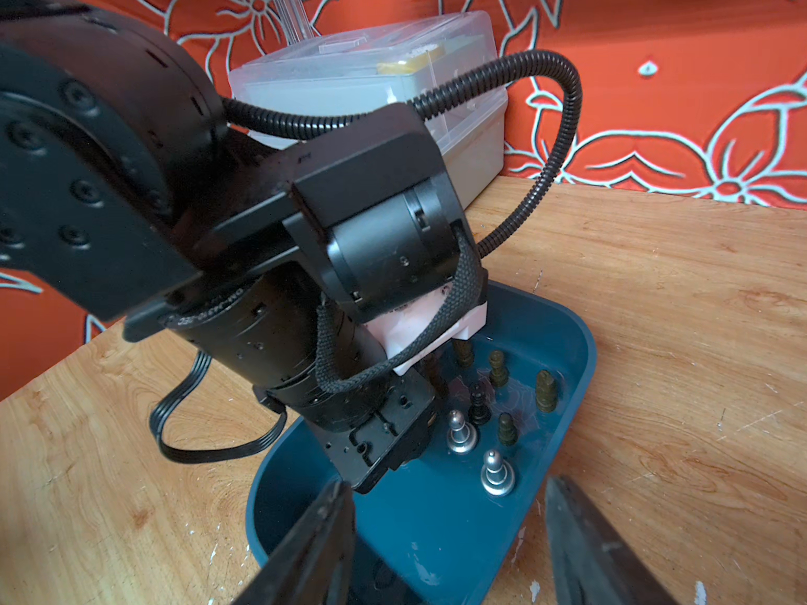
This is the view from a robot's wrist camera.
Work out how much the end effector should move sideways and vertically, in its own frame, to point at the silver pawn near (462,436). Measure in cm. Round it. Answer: Right by 1 centimeter, then down by 13 centimeters.
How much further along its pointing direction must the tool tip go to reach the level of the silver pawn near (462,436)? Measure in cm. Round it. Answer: 14 centimeters.
